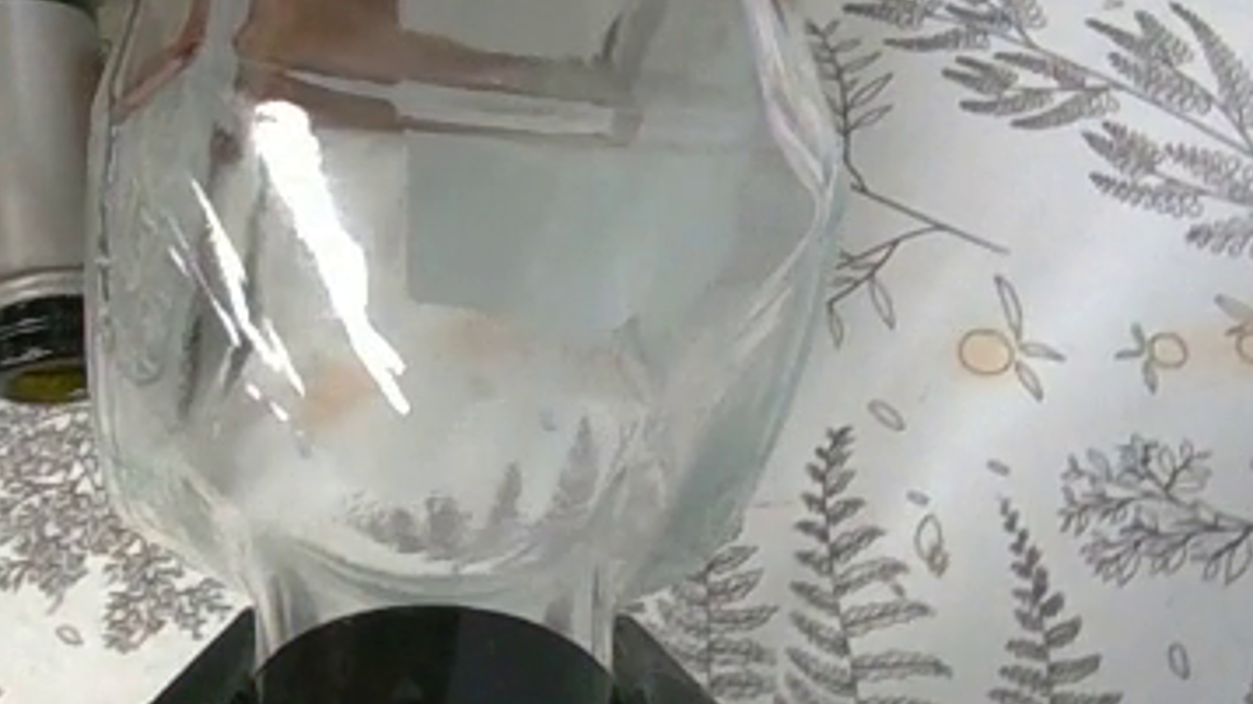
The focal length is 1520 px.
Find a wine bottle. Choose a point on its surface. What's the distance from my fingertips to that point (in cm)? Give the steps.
Where the fingertips would meet: at (436, 649), depth ≈ 14.9 cm
Wine bottle: at (477, 148), depth ≈ 12.5 cm
Forward = object depth - fingertip depth = 12.5 - 14.9 = -2.4 cm
Right of the fingertips ≈ 0.4 cm
Down from the fingertips ≈ -4.4 cm
Straight-line distance = √(forward² + right² + down²) = √((-2.4)² + 0.4² + (-4.4)²) = 5.0 cm
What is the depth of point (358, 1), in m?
0.13
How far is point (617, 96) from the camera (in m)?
0.13
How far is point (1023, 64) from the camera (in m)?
0.26
